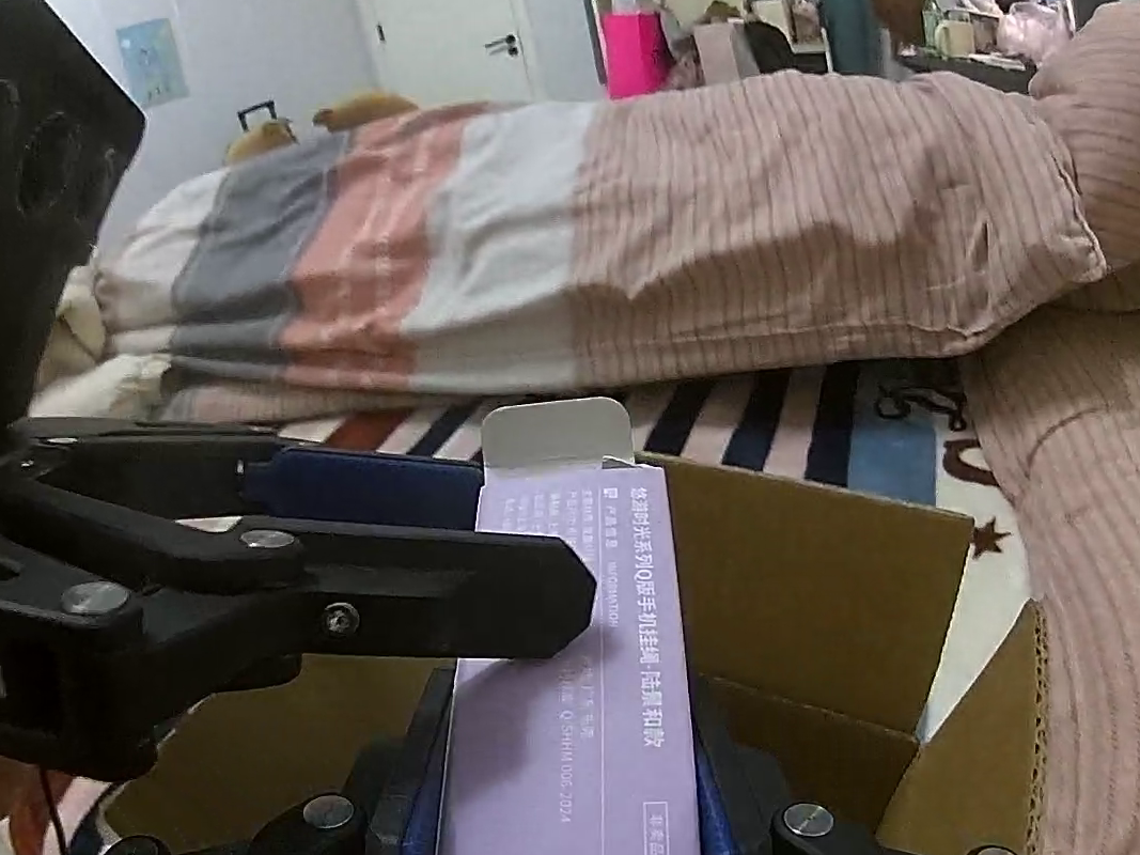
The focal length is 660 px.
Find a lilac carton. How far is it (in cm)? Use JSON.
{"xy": [568, 806], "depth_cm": 8.8}
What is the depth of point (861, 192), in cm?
38.8
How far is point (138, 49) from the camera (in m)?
1.645
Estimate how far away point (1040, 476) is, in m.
0.330
